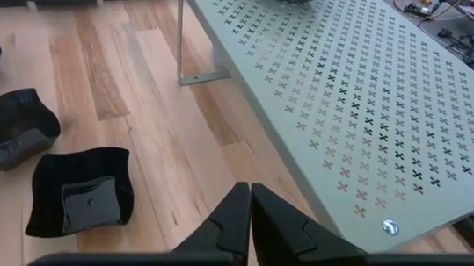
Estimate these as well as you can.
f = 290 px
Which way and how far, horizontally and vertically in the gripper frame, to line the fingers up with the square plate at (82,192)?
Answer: 15.7 cm to the left / 9.1 cm down
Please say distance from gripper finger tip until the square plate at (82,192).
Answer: 24.5 cm
